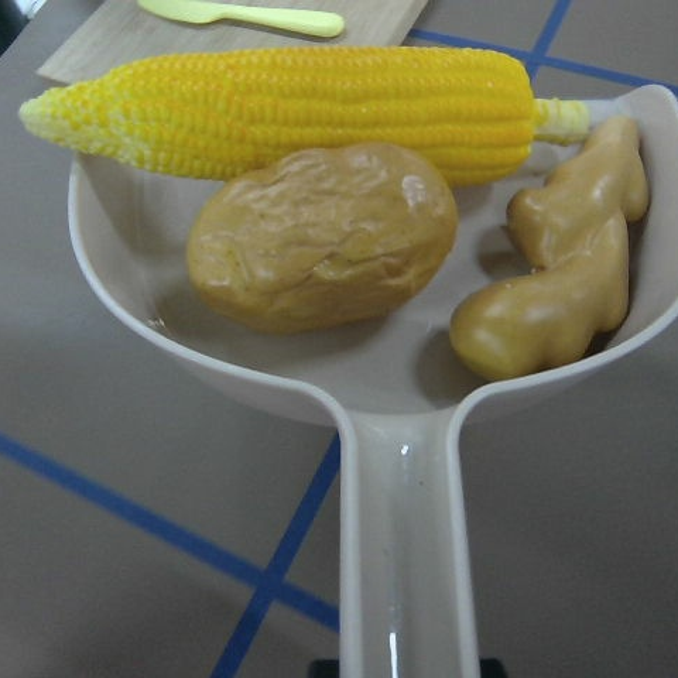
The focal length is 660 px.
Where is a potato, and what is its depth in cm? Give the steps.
Pixel: (322, 239)
Edges: (189, 267), (455, 208)
Size in the image = √((455 - 189)² + (267 - 208)²) = 272 px
Physical size ≈ 8.3 cm
Depth = focal length × physical size / size in the image = 660 × 8.3 / 272 = 20.1 cm
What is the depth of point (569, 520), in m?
0.31
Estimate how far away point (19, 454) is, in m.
0.36
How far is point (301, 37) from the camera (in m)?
0.47
